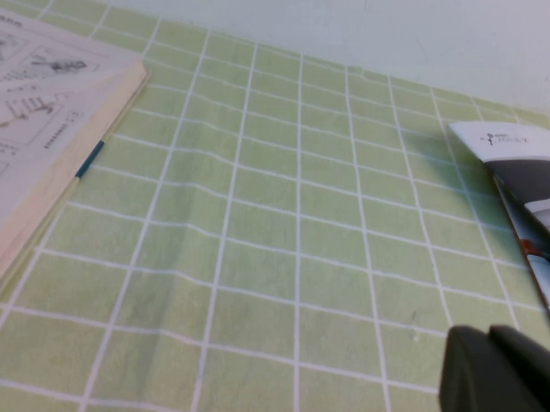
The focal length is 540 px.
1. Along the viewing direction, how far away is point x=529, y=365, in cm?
It's roughly 10 cm from the lens.
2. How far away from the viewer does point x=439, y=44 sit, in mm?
Around 572 mm.
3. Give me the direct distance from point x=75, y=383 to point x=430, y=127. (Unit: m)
That's roughly 0.41 m.
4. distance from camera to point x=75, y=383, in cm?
Around 24 cm.
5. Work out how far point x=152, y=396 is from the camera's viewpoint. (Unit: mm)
Around 250 mm.
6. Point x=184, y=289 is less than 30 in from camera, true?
yes
